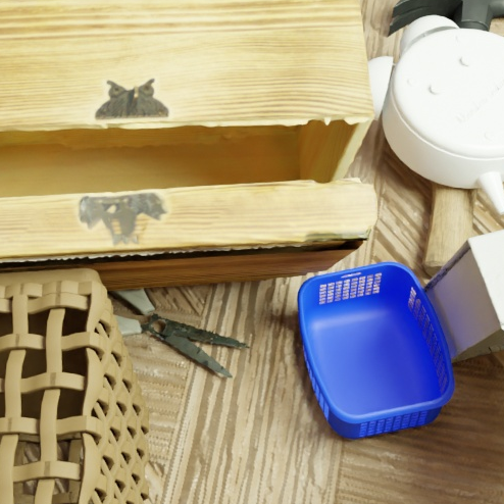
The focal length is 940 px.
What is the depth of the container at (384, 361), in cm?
67.6
